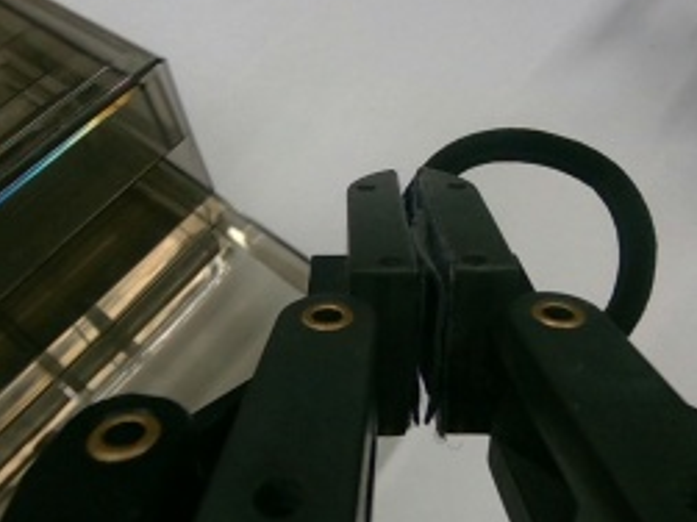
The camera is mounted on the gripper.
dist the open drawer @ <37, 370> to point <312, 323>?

6.3 inches

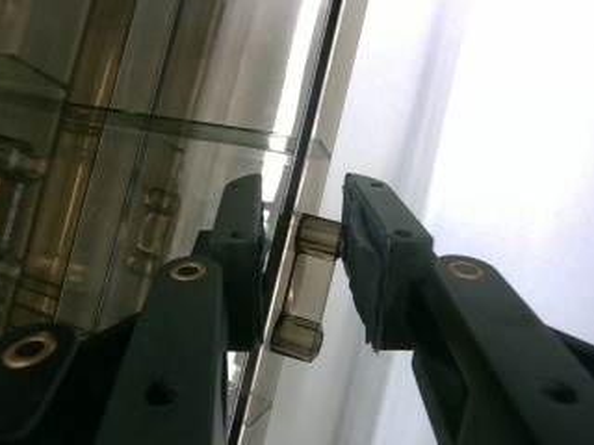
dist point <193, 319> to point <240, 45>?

5.8 inches

